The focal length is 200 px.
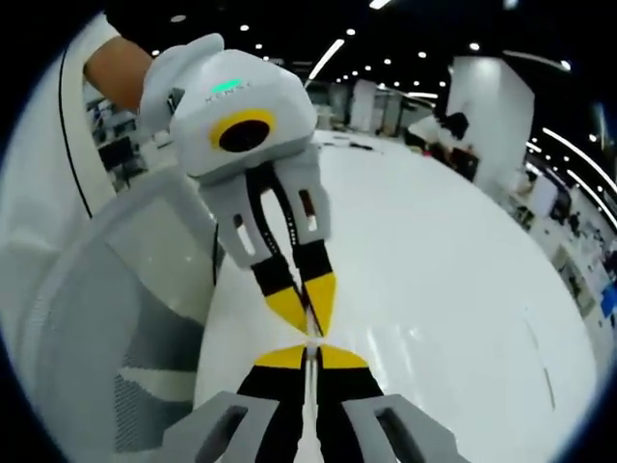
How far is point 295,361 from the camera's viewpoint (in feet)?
0.280

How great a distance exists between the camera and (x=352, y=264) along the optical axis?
1.037 ft

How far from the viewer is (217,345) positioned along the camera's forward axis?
196mm

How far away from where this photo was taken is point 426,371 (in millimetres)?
181

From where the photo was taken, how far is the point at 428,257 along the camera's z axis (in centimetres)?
34.4

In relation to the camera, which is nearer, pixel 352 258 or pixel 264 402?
pixel 264 402

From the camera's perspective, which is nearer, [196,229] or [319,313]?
[319,313]

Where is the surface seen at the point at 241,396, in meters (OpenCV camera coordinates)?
(-0.023, 0.052, 0.053)

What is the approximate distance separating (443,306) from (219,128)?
0.343 metres

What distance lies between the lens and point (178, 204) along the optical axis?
11.60 inches

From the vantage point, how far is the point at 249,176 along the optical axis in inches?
4.91

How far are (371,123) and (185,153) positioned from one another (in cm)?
505.6

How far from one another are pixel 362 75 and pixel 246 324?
5.221 meters

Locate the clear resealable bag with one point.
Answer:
[310, 410]

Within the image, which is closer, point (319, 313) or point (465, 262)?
point (319, 313)

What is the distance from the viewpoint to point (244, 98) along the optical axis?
0.063 meters

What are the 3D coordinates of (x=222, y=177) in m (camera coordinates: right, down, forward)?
(-0.054, -0.043, 0.115)

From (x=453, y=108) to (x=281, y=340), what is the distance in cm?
283.4
